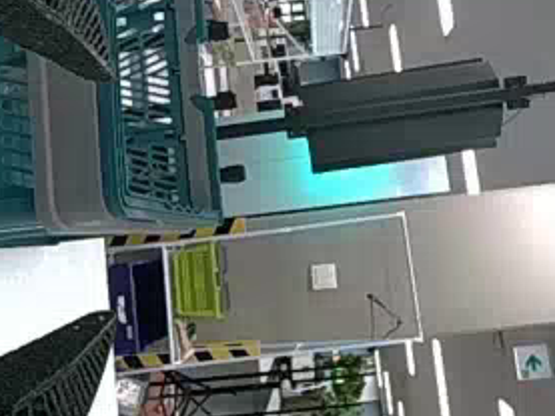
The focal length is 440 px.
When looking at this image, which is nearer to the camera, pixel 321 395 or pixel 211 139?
pixel 211 139

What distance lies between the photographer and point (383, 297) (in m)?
2.19

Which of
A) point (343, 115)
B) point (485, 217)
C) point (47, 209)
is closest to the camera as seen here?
point (47, 209)

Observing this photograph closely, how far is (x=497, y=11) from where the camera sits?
315.1cm

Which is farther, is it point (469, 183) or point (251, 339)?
point (469, 183)

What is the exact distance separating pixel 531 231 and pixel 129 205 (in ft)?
7.53

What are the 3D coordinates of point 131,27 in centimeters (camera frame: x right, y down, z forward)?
(-20.7, -25.7, 61.1)

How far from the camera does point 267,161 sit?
7.573ft

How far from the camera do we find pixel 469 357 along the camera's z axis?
12.341 feet

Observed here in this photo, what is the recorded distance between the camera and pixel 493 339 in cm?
344.5

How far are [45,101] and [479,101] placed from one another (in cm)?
148.7

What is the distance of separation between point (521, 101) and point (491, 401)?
9.859 ft

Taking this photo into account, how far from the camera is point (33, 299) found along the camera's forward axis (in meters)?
0.60

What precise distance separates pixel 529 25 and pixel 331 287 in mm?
2179

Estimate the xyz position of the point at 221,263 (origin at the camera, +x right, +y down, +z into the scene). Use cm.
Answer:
(-26.7, 26.2, 210.0)

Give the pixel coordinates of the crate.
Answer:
[159,205]

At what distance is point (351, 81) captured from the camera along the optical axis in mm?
1598

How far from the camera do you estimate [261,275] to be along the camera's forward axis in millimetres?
2264
